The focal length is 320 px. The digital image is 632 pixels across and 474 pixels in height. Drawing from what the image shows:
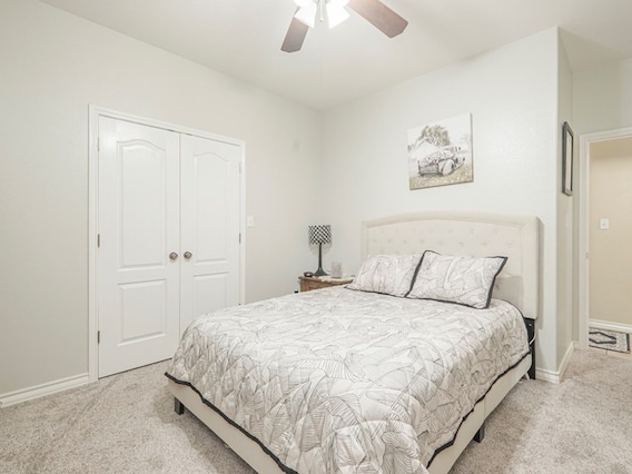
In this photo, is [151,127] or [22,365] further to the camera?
[151,127]

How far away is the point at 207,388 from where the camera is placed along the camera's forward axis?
5.43ft

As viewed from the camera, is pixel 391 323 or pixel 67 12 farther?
pixel 67 12

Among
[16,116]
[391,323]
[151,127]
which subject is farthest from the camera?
[151,127]

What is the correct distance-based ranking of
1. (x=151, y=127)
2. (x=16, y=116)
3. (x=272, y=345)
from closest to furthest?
(x=272, y=345), (x=16, y=116), (x=151, y=127)

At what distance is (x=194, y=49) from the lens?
9.20ft

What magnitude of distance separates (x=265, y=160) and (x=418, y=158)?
1.64m

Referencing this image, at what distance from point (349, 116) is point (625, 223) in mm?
3374

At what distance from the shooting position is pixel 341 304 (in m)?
2.34

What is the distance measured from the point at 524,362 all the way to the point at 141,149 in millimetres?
3401

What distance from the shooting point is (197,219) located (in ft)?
10.0

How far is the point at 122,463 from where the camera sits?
158cm

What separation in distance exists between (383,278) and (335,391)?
1713 mm

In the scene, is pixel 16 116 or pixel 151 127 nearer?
pixel 16 116

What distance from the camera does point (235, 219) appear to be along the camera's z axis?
333 cm

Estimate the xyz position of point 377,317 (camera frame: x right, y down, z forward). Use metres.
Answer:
(0.38, 0.49, 1.95)

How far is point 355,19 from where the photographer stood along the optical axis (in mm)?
2372

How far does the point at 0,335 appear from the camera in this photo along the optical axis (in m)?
2.12

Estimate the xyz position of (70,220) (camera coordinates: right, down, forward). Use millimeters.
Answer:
(-1765, -116, 2378)

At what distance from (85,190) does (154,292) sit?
0.95m

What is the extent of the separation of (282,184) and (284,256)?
85 cm

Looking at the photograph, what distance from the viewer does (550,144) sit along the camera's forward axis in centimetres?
241

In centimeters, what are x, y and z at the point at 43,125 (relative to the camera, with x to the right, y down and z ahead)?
(-186, -77, 227)
